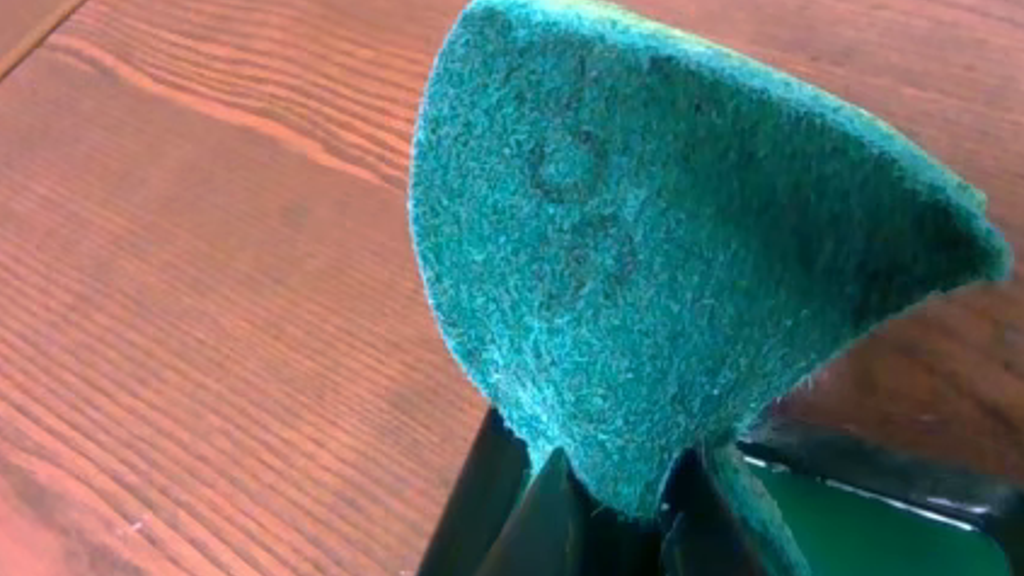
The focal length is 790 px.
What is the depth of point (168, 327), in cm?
37.1
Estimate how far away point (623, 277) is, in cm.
8.6
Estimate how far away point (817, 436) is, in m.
0.272
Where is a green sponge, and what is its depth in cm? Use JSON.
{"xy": [679, 216], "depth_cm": 8.5}
